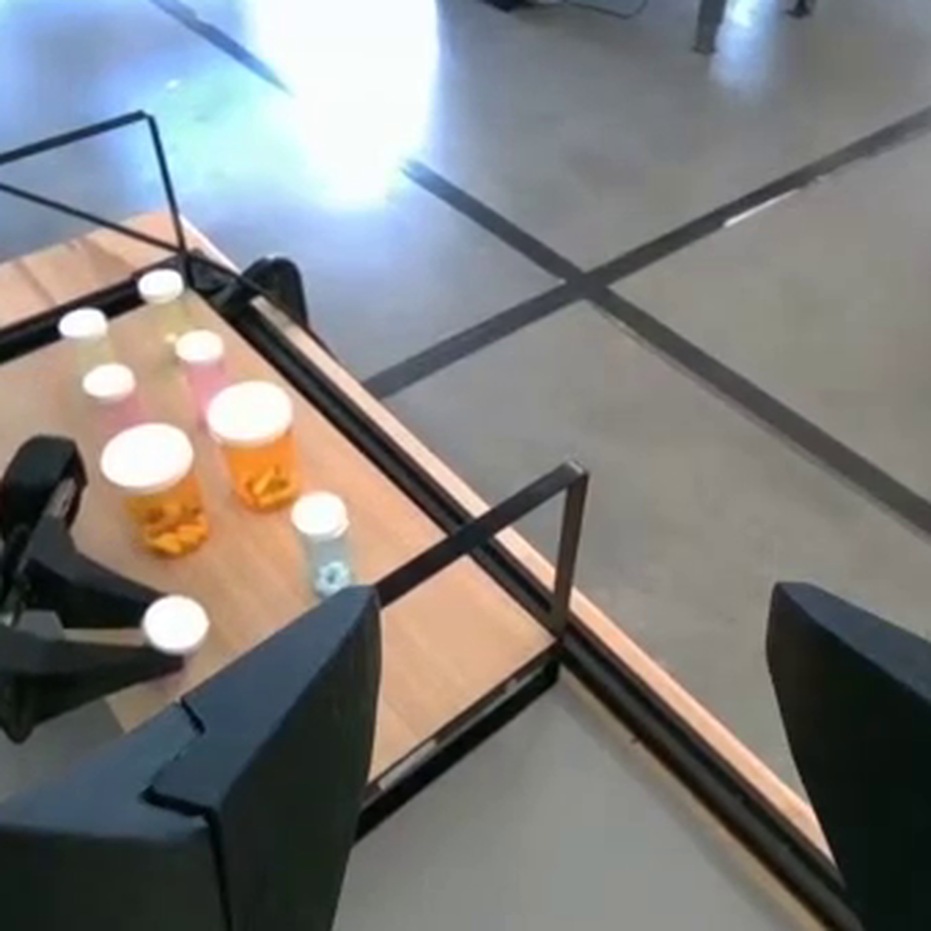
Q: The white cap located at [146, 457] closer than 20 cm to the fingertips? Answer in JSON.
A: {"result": false}
